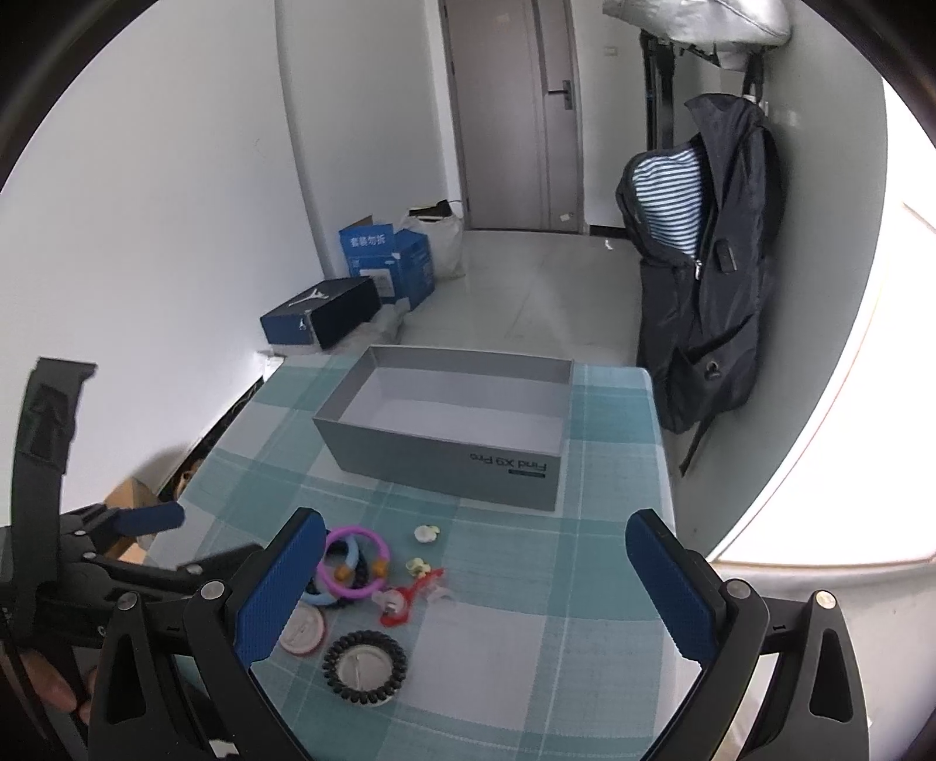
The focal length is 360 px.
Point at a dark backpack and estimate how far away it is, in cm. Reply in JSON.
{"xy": [700, 204], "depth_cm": 32.7}
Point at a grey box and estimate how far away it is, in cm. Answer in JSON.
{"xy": [450, 421], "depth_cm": 31.8}
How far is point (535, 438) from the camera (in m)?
0.294
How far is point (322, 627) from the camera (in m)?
0.189
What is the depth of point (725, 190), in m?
0.279
